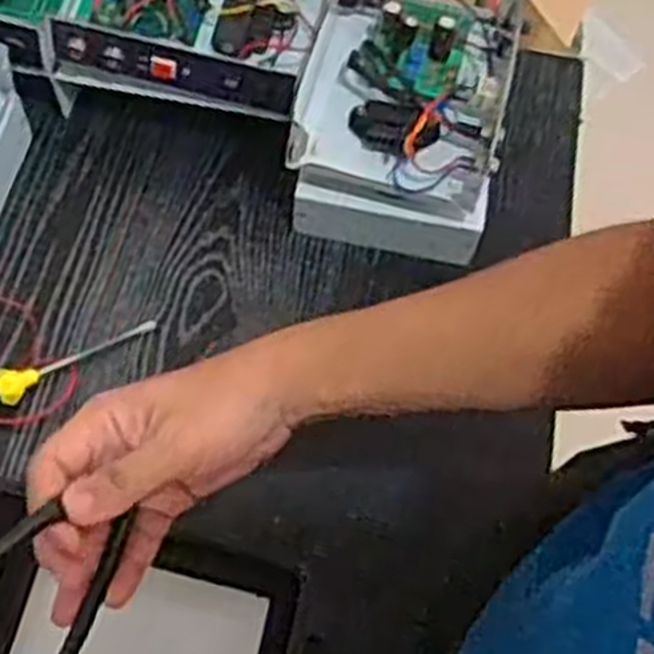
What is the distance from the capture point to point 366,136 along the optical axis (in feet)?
2.619

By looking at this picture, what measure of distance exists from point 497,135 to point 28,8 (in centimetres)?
38.9

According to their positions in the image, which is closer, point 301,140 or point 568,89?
point 301,140

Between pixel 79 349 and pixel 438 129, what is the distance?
31.7cm

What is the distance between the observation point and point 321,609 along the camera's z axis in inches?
26.01

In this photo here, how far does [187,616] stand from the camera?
0.660m

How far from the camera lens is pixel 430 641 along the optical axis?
675 millimetres

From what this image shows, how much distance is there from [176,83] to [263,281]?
0.560ft

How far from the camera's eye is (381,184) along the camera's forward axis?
783 mm

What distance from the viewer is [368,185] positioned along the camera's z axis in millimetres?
788

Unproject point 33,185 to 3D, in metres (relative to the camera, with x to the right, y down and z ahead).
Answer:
(-0.241, -0.116, 0.846)

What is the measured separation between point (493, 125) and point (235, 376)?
0.366 metres

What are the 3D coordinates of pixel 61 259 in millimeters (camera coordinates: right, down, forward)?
(-210, -53, 819)

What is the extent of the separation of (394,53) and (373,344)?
0.375 meters

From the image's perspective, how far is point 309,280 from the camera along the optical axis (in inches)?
33.51

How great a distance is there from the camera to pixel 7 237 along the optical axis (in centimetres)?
81.5

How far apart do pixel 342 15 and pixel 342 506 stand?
406mm

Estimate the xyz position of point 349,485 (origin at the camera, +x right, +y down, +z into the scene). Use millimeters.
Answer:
(14, 110, 758)

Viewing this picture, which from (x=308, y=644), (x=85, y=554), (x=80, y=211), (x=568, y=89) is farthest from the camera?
(x=568, y=89)

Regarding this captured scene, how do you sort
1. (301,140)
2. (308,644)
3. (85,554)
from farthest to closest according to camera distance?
(301,140), (308,644), (85,554)

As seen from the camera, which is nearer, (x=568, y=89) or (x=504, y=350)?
(x=504, y=350)

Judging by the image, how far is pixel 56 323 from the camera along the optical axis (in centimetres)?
80.0

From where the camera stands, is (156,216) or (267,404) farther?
(156,216)
